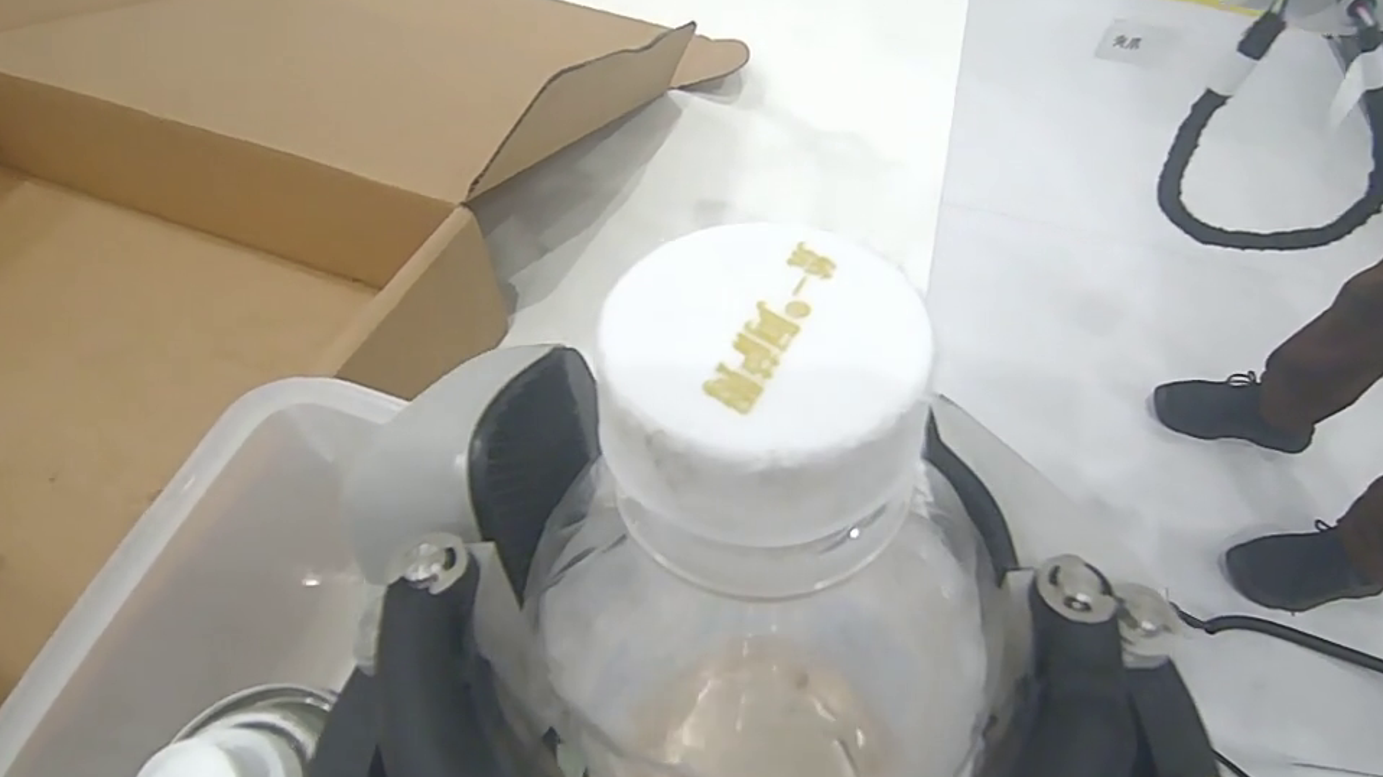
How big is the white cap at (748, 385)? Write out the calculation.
Physical span ≈ 3.7 cm
Endpoints: (599, 385), (928, 385)
Span in pixels = 928 − 599 = 329 px
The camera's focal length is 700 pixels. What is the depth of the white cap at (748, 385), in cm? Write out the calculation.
Depth = focal length × physical span / span in pixels = 700 × 3.7 / 329 = 7.9 cm
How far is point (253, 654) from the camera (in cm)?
20.2
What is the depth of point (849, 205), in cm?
37.4
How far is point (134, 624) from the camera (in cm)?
15.7
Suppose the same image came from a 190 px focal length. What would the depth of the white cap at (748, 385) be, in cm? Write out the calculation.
Depth = focal length × physical span / span in pixels = 190 × 3.7 / 329 = 2.1 cm
